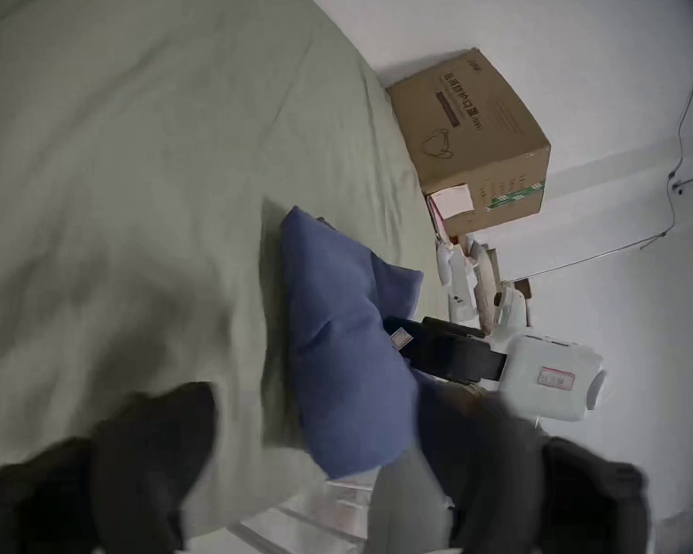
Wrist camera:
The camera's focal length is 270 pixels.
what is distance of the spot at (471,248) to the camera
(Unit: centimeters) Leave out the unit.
149.3

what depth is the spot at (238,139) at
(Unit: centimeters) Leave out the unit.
17.1

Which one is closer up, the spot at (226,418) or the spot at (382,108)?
spot at (226,418)

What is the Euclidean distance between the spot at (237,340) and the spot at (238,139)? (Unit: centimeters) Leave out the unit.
14.5

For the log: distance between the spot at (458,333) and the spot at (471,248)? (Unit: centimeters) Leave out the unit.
142.5

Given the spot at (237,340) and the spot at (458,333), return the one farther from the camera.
spot at (458,333)

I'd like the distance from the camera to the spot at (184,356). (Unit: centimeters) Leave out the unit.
11.2

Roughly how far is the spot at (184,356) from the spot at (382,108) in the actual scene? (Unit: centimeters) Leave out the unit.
83.4

